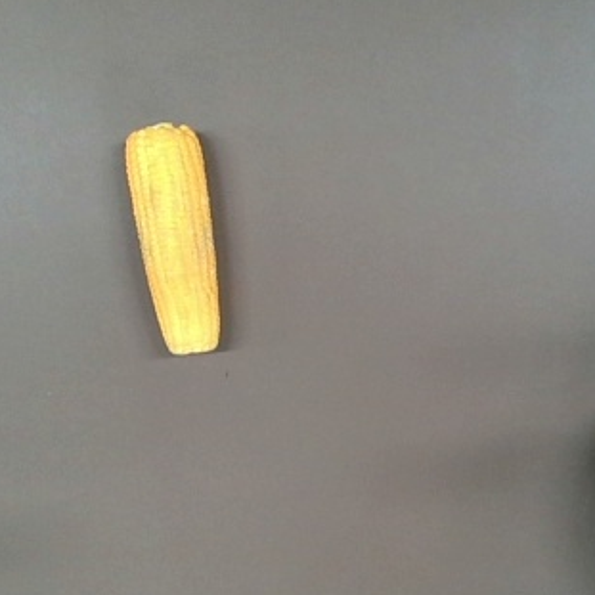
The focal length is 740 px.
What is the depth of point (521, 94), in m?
0.522
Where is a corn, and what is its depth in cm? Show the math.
Pixel: (165, 163)
Edge pixels: (159, 125), (190, 353)
Size in the image = √((190 − 159)² + (353 − 125)²) = 230 px
Actual size ≈ 15.3 cm
Distance = focal length × actual size / size in the image = 740 × 15.3 / 230 = 49.2 cm
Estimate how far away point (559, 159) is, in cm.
53.3
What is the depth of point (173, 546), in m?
0.592
